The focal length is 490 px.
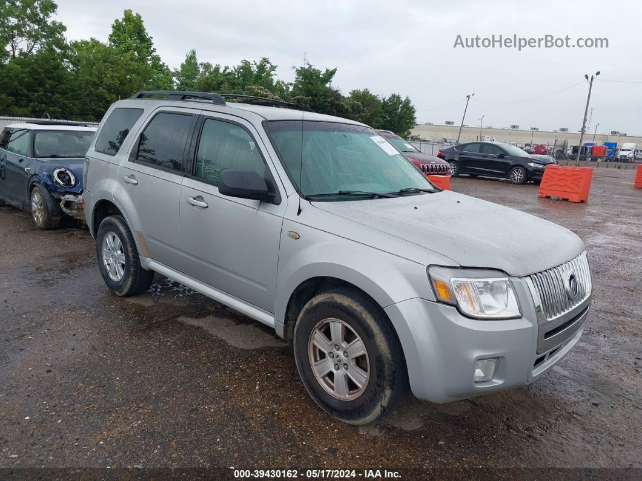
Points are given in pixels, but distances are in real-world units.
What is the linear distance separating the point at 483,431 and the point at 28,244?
6.67 m

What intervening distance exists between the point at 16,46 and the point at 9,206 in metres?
45.0

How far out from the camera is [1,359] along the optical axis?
3643 mm

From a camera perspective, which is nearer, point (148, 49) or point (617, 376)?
point (617, 376)

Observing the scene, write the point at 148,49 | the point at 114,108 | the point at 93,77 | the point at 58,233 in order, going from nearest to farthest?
the point at 114,108 < the point at 58,233 < the point at 93,77 < the point at 148,49

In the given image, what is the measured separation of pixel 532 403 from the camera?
3.35 metres

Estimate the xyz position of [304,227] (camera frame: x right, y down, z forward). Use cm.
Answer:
(-10, -8, 307)

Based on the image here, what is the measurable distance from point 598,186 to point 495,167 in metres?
4.70

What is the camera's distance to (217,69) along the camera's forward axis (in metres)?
50.8

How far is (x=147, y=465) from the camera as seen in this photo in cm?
256

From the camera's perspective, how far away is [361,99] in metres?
56.8

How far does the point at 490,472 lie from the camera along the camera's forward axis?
263 centimetres

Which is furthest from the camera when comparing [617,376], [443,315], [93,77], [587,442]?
[93,77]

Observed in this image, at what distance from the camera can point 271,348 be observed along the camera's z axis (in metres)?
4.00

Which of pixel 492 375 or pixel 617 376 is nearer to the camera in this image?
pixel 492 375

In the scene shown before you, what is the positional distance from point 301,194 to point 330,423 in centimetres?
145

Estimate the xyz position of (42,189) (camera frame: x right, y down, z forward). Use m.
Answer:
(-4.24, -0.79, 7.50)

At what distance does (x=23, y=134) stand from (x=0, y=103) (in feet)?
92.8

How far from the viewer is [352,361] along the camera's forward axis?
9.43 feet

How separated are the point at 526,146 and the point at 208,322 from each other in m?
76.8

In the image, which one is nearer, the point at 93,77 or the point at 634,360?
the point at 634,360

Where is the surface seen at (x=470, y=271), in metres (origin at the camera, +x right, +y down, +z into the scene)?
(0.78, 0.16, 2.55)

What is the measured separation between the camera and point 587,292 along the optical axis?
3.19m
